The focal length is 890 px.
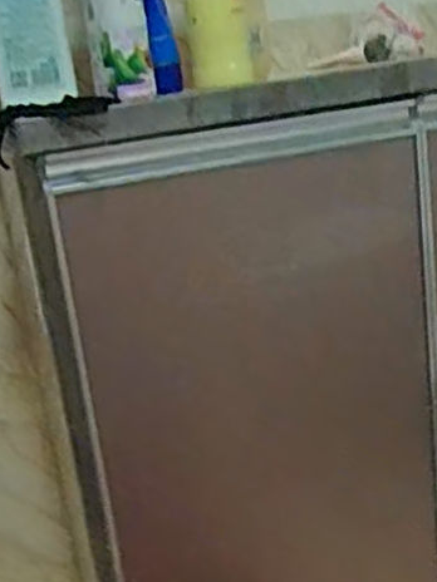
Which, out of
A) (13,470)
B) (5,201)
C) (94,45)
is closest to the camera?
(94,45)

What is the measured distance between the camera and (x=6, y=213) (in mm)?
928

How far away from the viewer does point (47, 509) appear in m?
1.07

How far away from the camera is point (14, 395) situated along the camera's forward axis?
101.5 cm

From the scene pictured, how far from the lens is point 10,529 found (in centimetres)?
107.2

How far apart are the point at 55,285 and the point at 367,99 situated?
34.4 cm

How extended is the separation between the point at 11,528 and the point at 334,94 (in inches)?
25.09

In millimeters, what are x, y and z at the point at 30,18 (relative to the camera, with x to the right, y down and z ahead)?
(-168, -245, 815)

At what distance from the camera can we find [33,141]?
759 mm

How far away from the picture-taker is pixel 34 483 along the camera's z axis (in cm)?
106.3

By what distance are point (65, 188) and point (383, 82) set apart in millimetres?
319

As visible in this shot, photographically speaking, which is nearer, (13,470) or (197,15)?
(197,15)

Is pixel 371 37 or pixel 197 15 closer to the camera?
pixel 197 15

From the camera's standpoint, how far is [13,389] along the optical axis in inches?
39.76

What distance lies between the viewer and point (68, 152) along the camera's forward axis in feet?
2.55

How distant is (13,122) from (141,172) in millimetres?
122

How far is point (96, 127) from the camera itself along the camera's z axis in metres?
0.78

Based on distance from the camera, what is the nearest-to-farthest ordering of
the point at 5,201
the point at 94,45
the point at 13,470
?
the point at 94,45 < the point at 5,201 < the point at 13,470

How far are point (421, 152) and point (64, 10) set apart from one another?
1.206 feet

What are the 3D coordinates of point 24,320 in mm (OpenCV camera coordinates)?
(-214, 33, 989)

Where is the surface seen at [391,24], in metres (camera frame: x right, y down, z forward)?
(0.187, -0.288, 0.968)

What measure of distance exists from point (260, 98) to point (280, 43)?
0.21 m

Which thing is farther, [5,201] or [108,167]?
[5,201]
